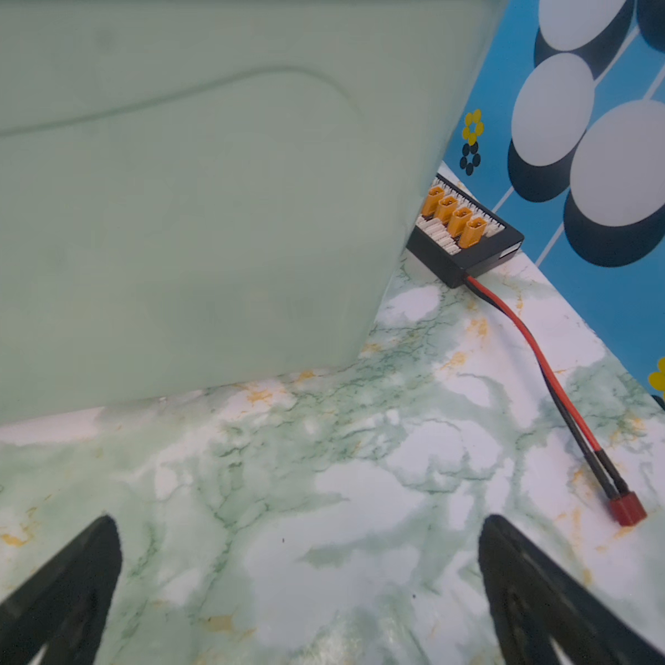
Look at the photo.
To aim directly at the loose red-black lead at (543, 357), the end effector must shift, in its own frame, down.
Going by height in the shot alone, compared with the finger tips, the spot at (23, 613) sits lower.
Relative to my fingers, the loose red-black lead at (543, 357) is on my right.
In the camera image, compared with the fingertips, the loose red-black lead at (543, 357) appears higher.
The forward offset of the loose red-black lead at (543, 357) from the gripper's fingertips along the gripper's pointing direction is 12.0 cm.
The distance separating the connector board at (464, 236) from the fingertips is 24.8 cm.
